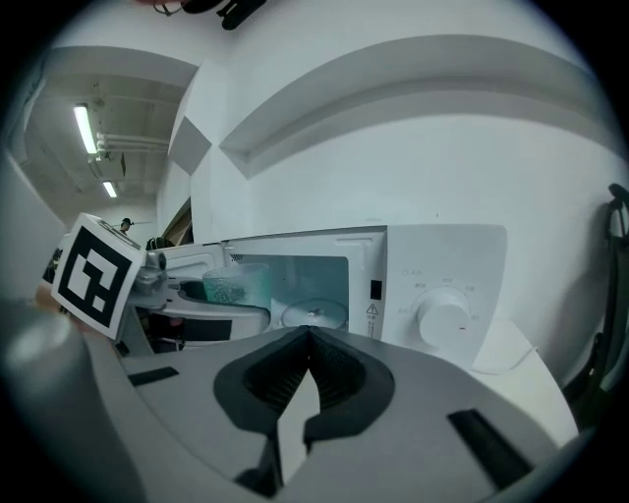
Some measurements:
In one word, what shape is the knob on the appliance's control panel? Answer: Round
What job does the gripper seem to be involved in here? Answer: It seems to be putting a greenish container into a microwave or taking it out.
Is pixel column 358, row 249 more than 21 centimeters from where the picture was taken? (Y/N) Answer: N.
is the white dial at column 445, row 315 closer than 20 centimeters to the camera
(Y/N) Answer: Y.
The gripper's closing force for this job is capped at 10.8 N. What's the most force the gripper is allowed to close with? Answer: The gripper may close with at most 10.8 N of force.
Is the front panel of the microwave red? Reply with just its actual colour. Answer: White
